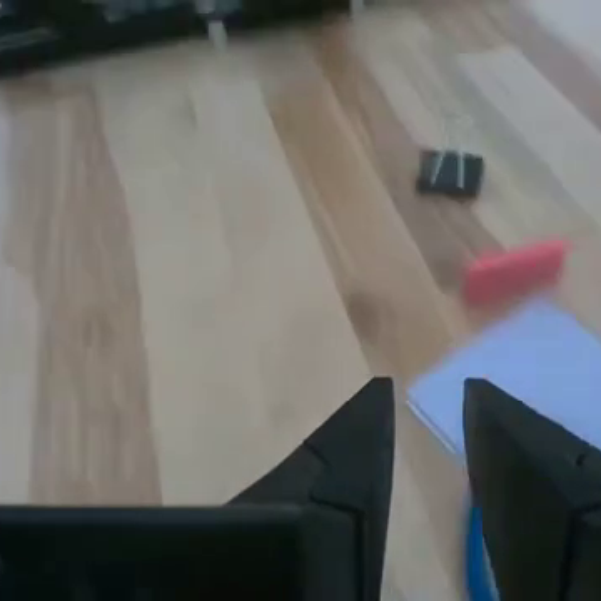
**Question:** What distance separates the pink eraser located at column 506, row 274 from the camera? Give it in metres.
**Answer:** 0.235 m

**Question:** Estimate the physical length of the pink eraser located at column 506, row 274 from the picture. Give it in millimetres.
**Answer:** 46 mm

